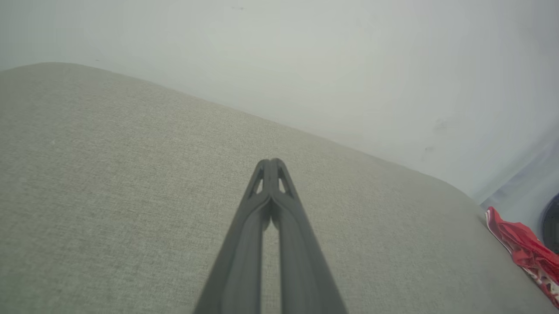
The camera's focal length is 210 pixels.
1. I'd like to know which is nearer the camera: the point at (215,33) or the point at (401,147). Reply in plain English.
The closer one is the point at (215,33).
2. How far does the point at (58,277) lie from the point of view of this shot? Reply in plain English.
139 mm from the camera.
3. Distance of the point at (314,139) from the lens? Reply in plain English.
Somewhere near 477 mm.
